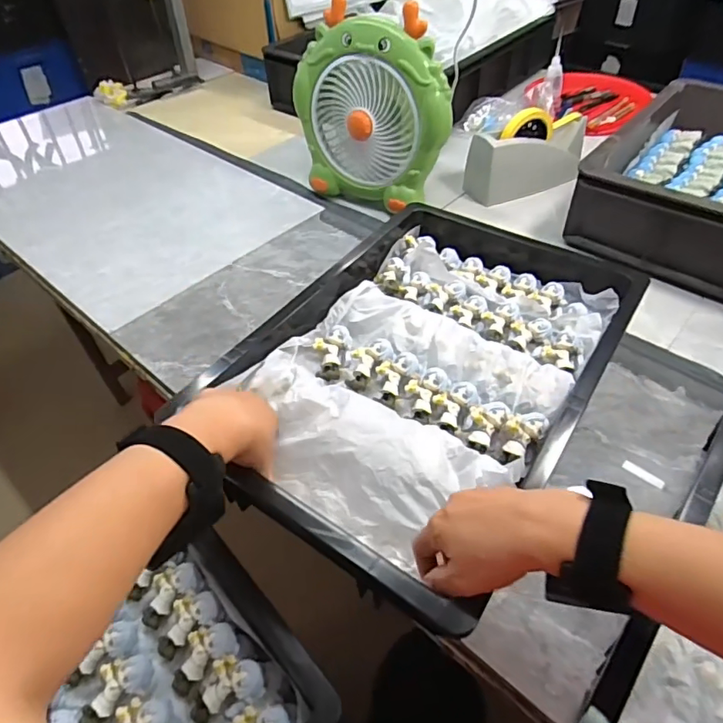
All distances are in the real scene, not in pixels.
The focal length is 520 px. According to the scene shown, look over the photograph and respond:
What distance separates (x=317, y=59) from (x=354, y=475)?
1.864ft

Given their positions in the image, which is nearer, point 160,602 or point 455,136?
point 160,602

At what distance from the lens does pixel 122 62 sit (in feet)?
5.122

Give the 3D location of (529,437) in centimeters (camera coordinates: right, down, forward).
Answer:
(14.7, 6.6, 45.6)

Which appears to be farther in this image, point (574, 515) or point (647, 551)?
point (574, 515)

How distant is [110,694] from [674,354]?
2.079ft

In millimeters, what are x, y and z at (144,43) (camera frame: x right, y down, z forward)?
(-652, -956, 1550)

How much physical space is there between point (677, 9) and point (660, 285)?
1.335 metres

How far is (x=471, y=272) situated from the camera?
616 mm

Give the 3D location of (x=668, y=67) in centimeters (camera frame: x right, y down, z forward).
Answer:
(89.7, -85.9, 150.0)

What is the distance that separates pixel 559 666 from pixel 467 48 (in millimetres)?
1029

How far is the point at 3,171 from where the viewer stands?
6.536 feet

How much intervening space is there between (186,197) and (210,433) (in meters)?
0.627

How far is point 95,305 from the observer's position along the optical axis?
65.3 cm

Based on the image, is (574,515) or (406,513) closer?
(574,515)

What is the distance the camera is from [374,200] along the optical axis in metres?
0.803

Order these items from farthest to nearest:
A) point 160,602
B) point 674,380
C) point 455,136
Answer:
point 455,136 > point 674,380 > point 160,602

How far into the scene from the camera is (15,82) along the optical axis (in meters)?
1.521

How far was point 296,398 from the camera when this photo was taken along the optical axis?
1.569 ft

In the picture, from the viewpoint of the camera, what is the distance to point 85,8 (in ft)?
4.695

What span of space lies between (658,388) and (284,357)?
0.387 metres

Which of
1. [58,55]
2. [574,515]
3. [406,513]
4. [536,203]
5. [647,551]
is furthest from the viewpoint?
[58,55]

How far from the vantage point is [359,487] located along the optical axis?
1.411ft
